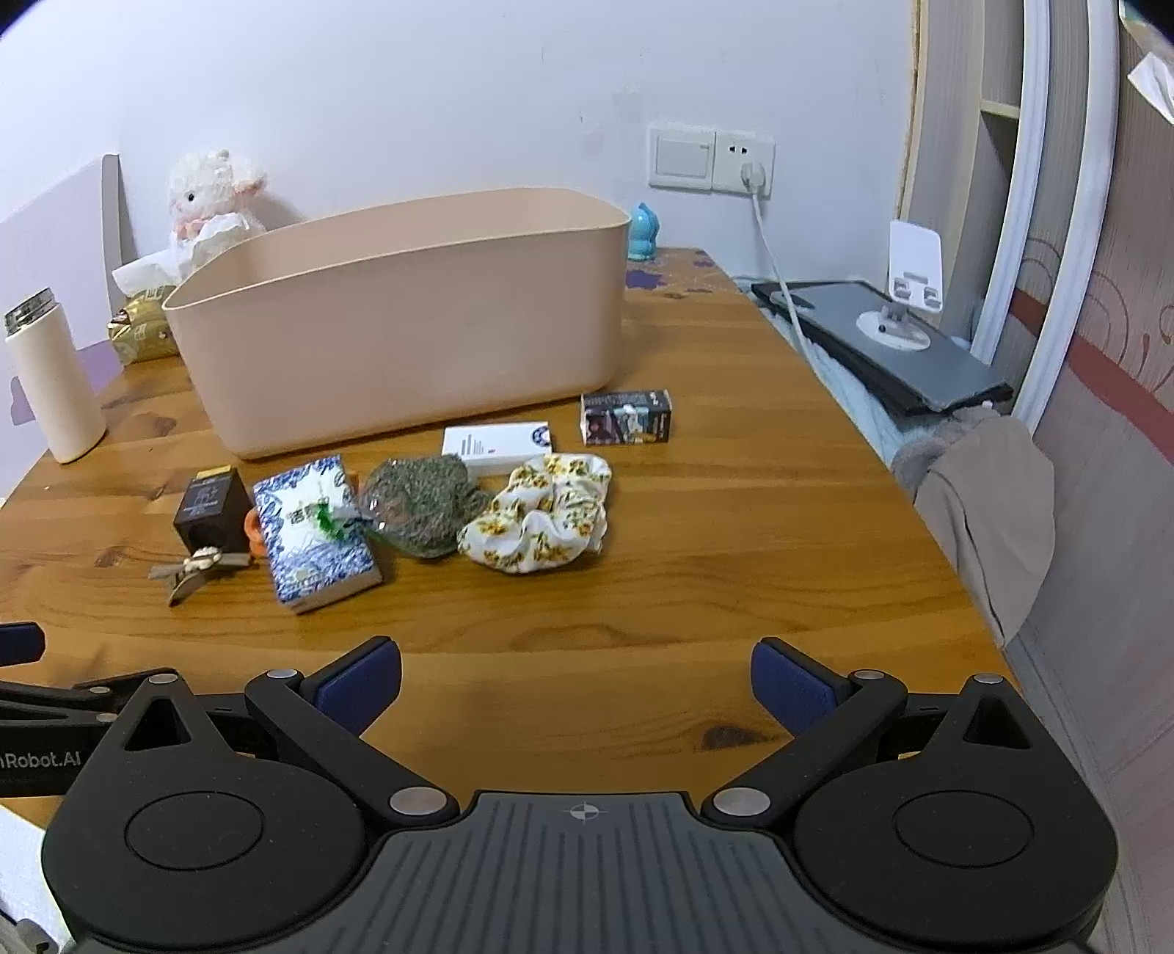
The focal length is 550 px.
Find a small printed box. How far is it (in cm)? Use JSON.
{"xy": [626, 419], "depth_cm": 29.3}
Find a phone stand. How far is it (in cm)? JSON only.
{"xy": [909, 296], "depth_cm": 46.3}
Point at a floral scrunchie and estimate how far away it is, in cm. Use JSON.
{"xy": [540, 522], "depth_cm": 21.9}
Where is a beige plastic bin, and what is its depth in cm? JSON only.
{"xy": [412, 323], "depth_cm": 26.3}
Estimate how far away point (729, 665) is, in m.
0.199
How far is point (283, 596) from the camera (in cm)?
20.0
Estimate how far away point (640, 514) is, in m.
0.263
